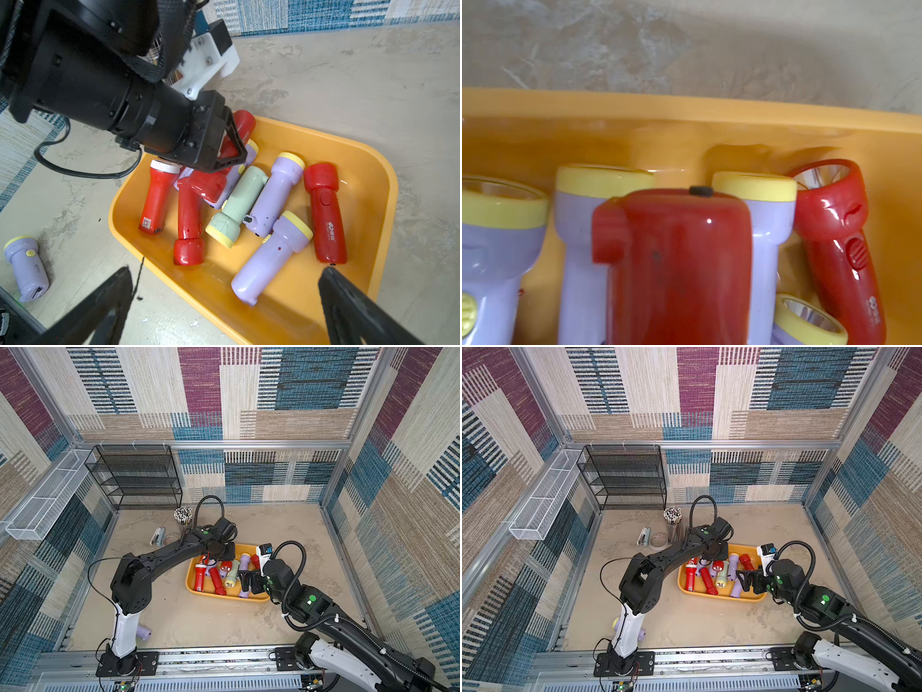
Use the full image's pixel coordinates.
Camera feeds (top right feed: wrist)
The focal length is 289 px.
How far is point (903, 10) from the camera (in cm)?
20.7
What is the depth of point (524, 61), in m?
0.142
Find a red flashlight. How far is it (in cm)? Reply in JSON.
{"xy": [675, 294], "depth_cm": 6.0}
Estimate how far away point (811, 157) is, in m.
0.174
